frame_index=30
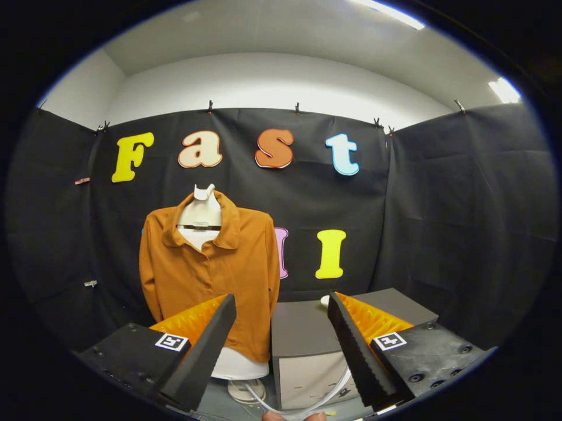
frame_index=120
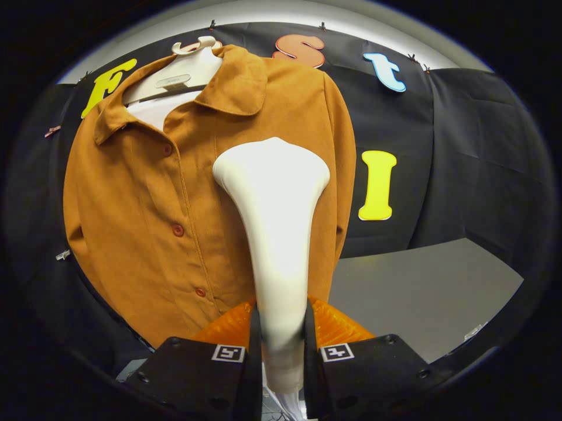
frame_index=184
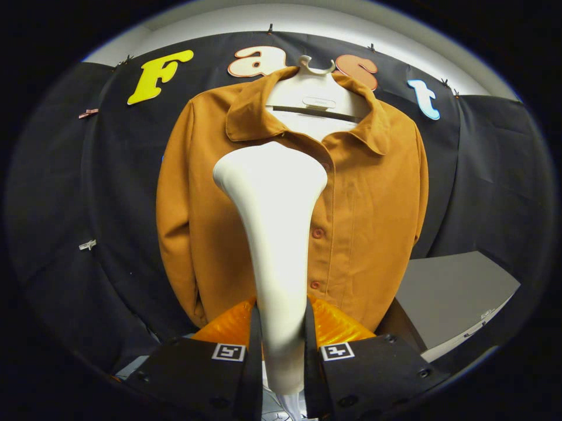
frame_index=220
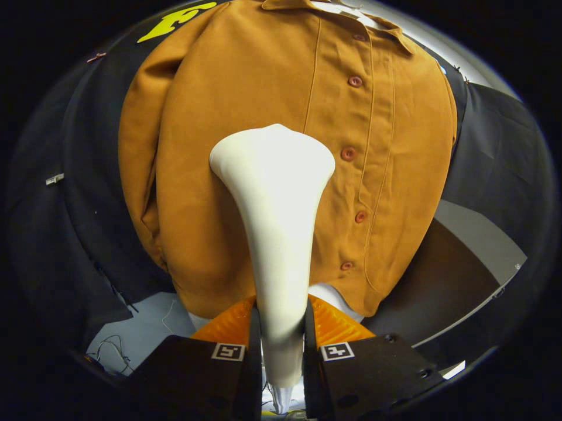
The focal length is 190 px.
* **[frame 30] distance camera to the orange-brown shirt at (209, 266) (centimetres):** 48.0
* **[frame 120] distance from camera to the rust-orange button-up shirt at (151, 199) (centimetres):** 17.5
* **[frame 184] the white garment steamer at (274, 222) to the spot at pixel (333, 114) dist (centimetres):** 22.8
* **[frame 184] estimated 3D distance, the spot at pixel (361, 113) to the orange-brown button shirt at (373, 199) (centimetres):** 15.3
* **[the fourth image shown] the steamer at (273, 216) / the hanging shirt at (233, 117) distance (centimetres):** 11.1
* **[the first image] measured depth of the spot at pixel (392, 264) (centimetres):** 95.2
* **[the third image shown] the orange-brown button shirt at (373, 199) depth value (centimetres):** 25.2
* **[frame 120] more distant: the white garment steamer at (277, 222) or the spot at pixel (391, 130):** spot at pixel (391, 130)
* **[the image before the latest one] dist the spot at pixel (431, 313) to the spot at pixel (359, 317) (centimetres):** 14.5
